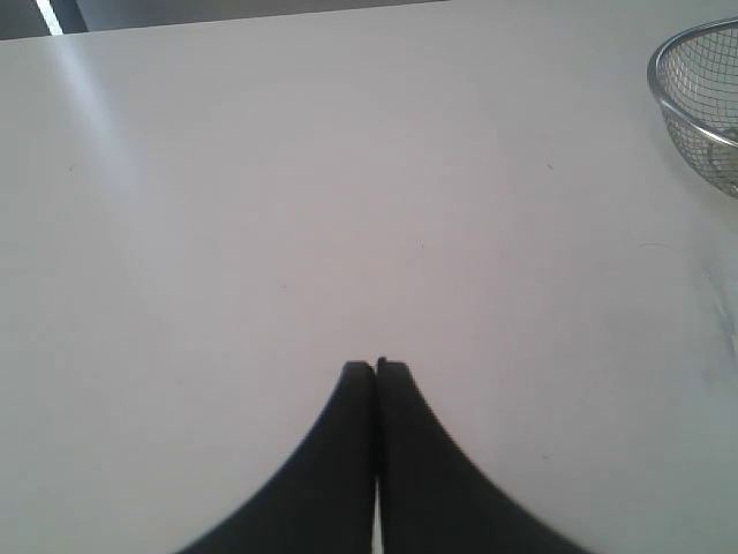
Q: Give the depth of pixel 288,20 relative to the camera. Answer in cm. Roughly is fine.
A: 65
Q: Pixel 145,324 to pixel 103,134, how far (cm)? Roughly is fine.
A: 24
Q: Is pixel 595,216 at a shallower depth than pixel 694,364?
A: no
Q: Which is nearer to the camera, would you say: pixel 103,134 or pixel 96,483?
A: pixel 96,483
